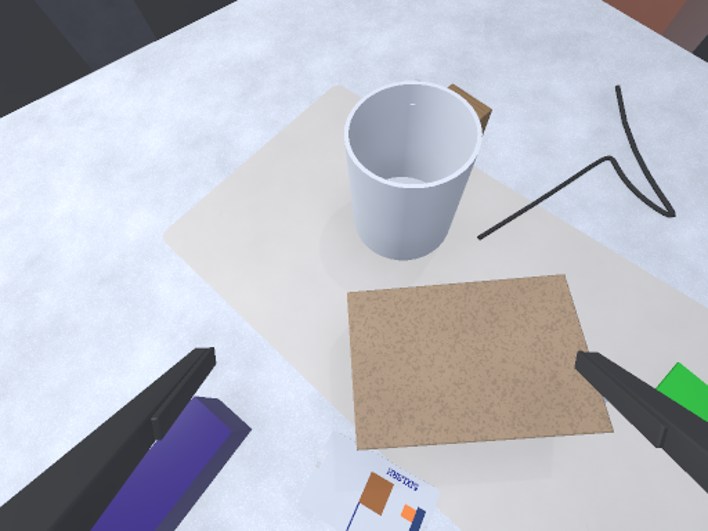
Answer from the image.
The actual distance between the mug located at (410, 152) and the box located at (469, 364) is close to 18.9 cm.
Of the mug located at (410, 152) and the box located at (469, 364), the lower depth value goes to the box.
A straight line from the spot at (513, 400) to the block located at (176, 469) would be 21.3 cm long.
The camera sees the block located at (176, 469) at a depth of 23.3 cm.
From the spot at (266, 452) to the spot at (235, 138) it is 30.6 cm.
From where the picture was taken, the spot at (304, 242) is about 33.5 cm away.
The spot at (587, 161) and the spot at (304, 242) are 28.3 cm apart.
